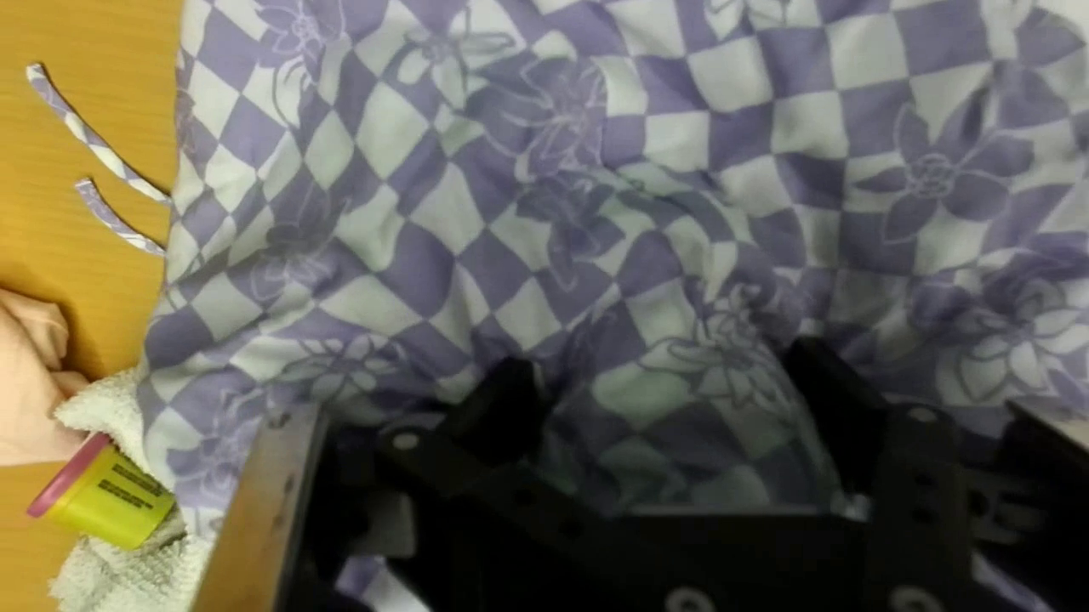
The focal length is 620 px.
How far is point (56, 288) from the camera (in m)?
0.351
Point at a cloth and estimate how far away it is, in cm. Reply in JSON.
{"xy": [36, 385], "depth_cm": 33.5}
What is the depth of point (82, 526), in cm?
32.9
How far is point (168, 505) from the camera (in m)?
0.349
